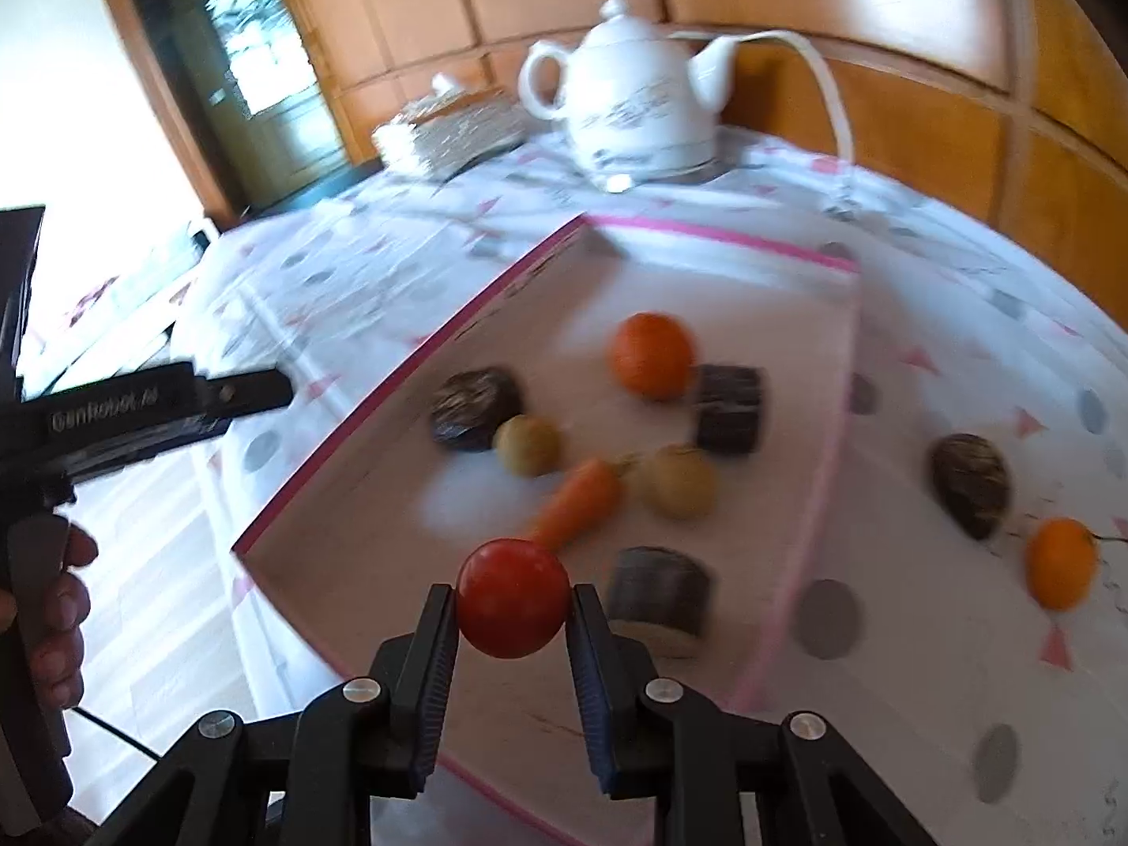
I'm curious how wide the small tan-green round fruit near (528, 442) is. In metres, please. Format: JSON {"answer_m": 0.027}
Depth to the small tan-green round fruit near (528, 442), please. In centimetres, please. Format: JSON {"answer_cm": 18.7}
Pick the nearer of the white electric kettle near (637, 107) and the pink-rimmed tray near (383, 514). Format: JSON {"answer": "pink-rimmed tray"}
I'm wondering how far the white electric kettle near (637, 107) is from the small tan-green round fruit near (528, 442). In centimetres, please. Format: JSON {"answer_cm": 34.7}
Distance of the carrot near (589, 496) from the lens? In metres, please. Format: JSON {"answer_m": 0.169}
